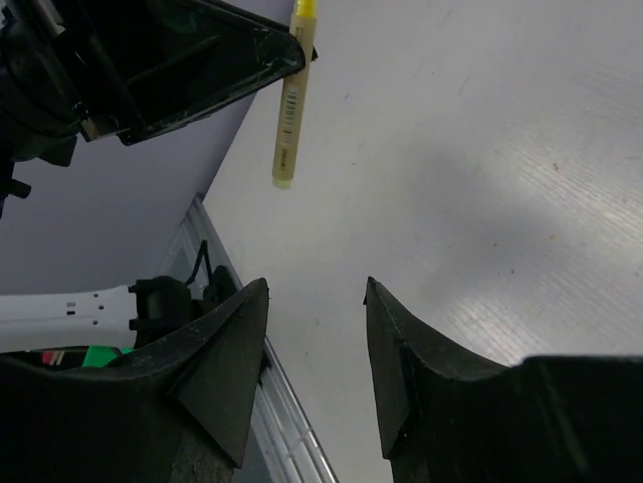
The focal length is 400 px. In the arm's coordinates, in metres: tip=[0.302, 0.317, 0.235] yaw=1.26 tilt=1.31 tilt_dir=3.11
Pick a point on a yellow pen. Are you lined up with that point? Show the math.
Yellow pen: at (304, 17)
Going straight down, the gripper lands at: (537, 327)
Error right in the image ≈ 0.013 m (measured in the arm's xy plane; from this camera angle, the point appears left of the landing spot)
Error up in the image ≈ 0.108 m
Image right, in the arm's axes = (cos(yaw), sin(yaw)) = (cos(1.26), sin(1.26)) = (0.306, 0.952)
Image up, in the arm's axes = (-sin(yaw), cos(yaw)) = (-0.952, 0.306)
Move = error right · image right + error up · image up = 0.013 · (0.306, 0.952) + 0.108 · (-0.952, 0.306) = (-0.099, 0.045) m
New position = tip + move = (0.302, 0.317) + (-0.099, 0.045) = (0.203, 0.362) m
Length of the move = √((-0.099)² + 0.045²) = 0.109 m
Lined up (within 0.02 m)? 0.109 ≥ 0.02, so no
